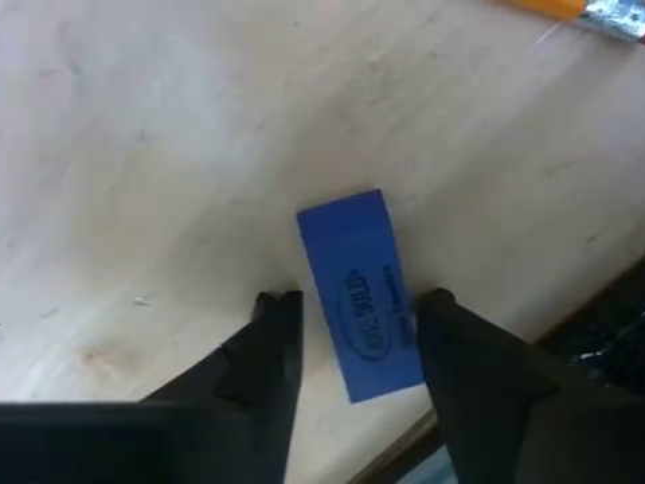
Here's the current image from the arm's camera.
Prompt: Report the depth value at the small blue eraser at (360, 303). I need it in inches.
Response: About 4 inches from the camera.

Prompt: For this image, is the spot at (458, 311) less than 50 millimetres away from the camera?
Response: no

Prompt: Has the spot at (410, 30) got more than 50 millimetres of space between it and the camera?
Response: yes

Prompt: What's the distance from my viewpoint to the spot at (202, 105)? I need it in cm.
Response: Estimated at 9 centimetres.

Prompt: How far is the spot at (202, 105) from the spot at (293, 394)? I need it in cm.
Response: Approximately 6 centimetres.

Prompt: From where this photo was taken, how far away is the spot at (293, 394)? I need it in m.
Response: About 0.09 metres from the camera.

